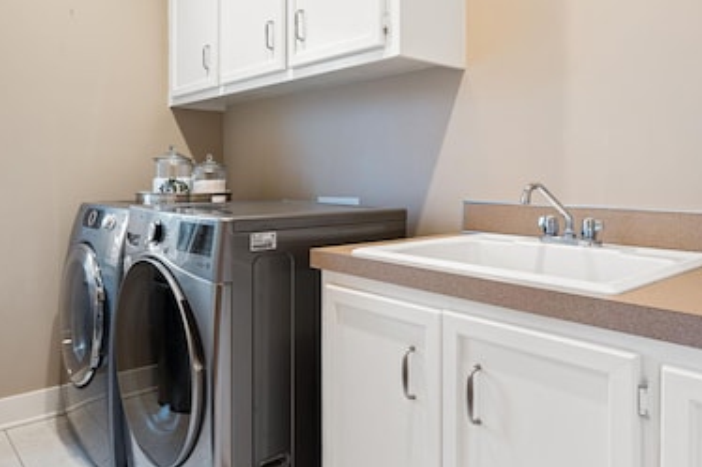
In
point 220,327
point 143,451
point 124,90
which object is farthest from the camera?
point 124,90

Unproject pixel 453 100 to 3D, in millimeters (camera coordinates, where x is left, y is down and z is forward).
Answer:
(-345, -459, 1849)

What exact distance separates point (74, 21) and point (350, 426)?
220cm

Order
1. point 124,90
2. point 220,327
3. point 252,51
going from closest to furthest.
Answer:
point 220,327 → point 252,51 → point 124,90

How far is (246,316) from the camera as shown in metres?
1.42

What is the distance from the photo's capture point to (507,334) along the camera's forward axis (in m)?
1.04

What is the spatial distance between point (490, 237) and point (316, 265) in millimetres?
606

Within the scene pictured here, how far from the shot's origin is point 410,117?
1.98 m

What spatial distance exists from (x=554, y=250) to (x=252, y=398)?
91cm

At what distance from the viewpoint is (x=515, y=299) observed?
1.01 meters

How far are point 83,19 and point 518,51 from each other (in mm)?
1991

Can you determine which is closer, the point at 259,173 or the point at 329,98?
the point at 329,98

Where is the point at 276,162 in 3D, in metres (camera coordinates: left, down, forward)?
(0.36, -0.35, 2.61)

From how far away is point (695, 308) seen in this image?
2.77ft

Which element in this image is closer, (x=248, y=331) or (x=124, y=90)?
(x=248, y=331)

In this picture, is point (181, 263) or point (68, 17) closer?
point (181, 263)

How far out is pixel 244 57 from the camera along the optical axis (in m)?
2.12

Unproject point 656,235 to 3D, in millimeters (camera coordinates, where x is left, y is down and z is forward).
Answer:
(-772, -1, 1439)

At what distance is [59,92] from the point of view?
240 cm

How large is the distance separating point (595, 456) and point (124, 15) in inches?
104

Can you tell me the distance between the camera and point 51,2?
2.33 metres

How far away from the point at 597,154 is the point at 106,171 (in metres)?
2.15

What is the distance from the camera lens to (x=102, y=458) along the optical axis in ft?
6.74
